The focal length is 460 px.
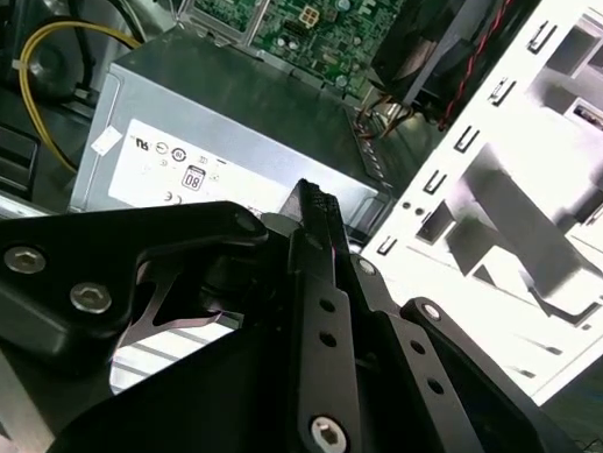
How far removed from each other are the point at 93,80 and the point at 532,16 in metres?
0.295

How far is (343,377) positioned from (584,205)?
0.402 meters

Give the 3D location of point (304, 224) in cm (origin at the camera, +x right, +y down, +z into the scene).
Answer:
(0.1, -0.1, 13.4)

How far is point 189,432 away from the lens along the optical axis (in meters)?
0.063

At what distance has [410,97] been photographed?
20.0 cm

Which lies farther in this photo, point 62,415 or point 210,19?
point 210,19

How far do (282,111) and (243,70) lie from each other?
5.4 cm

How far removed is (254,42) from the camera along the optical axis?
322 millimetres

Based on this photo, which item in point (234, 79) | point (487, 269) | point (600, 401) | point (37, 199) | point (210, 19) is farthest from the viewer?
point (600, 401)

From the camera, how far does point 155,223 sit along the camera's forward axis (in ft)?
0.325

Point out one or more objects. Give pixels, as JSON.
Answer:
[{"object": "yellow wire", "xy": [28, 94]}]

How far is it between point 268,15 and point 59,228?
27.1cm

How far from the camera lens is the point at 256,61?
0.332m

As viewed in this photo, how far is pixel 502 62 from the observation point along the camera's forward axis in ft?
0.590

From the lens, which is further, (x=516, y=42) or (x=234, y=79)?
(x=234, y=79)

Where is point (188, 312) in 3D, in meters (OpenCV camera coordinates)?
(-0.027, 0.020, 0.107)

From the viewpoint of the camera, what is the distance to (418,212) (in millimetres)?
213

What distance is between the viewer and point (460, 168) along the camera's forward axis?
202mm
